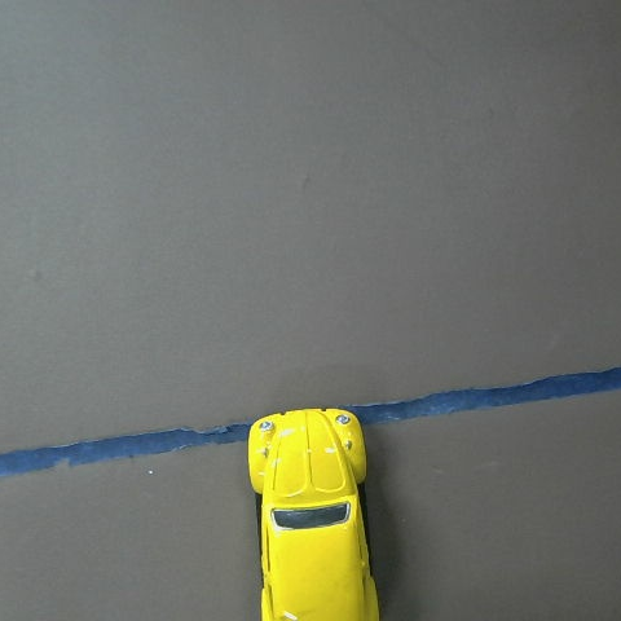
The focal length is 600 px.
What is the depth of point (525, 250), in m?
0.271
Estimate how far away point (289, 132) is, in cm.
27.3
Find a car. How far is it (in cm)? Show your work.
Location: (307, 453)
Endpoints: (258, 521), (364, 513)
Apparent span = sqrt((364 - 258)**2 + (521 - 513)**2) = 106 px
Physical span ~ 4.0 cm
Distance = focal length * physical span / apparent span = 600 * 4.0 / 106 = 22.6 cm
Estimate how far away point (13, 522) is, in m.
0.254
